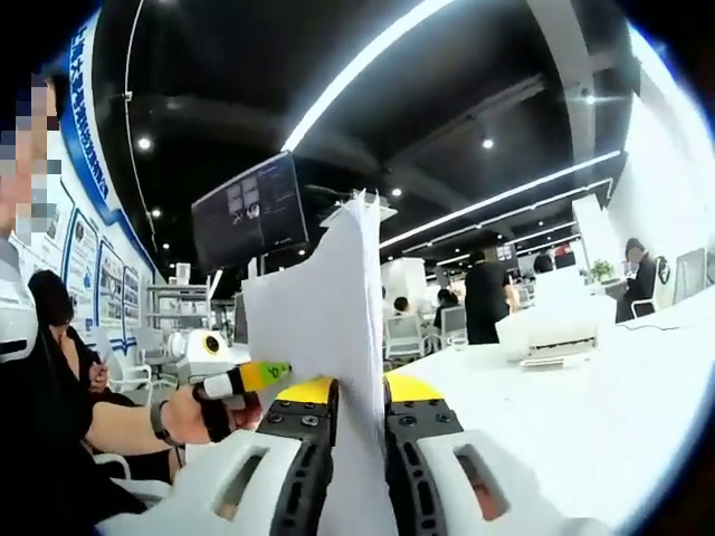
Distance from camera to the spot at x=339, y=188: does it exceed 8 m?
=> no
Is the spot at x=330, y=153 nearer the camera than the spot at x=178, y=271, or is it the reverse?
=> spot at x=330, y=153
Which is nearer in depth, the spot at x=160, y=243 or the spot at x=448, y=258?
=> spot at x=160, y=243
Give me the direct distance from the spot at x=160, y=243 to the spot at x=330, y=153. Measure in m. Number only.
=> 4.05
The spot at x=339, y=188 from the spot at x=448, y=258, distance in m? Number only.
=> 4.32
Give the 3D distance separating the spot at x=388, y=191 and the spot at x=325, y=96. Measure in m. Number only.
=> 2.30
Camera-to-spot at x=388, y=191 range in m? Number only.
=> 3.59
